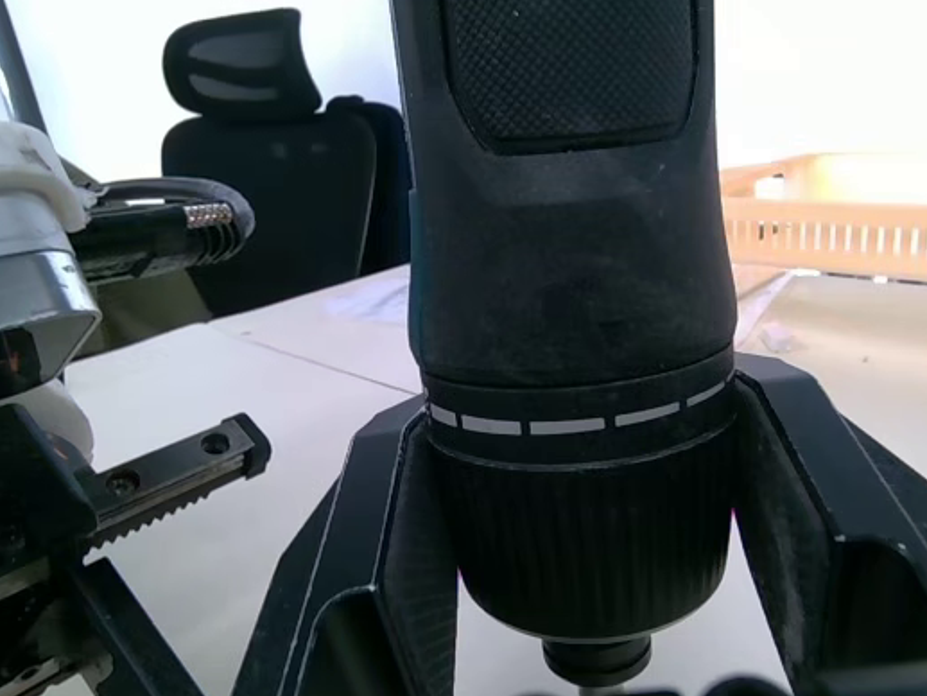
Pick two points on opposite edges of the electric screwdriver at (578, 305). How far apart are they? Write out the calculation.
Actual size ≈ 3.5 cm
Endpoints: (411, 316), (733, 295)
Apparent size = √((733 − 411)² + (316 − 295)²) = 323 px
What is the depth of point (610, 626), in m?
0.082
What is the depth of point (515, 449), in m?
0.074
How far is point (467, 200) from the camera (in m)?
0.069
